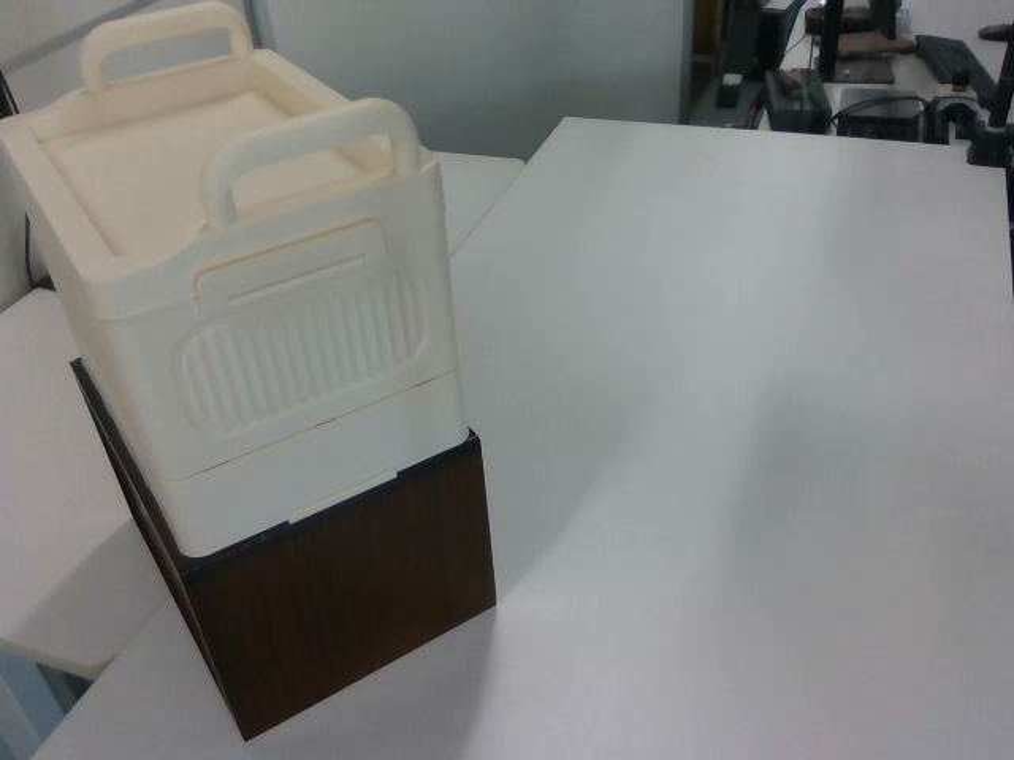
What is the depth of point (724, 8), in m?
0.933
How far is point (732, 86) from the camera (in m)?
0.942
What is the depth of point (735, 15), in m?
0.890
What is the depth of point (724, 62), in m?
0.912
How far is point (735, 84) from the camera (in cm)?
94.1
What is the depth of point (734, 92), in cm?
94.5
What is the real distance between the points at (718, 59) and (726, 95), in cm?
10.0
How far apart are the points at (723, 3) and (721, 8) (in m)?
0.005
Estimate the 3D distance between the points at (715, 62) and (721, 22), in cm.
9.7
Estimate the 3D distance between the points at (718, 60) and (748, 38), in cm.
13.0
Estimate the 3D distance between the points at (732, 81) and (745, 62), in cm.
3.3
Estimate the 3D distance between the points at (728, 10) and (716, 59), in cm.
9.5
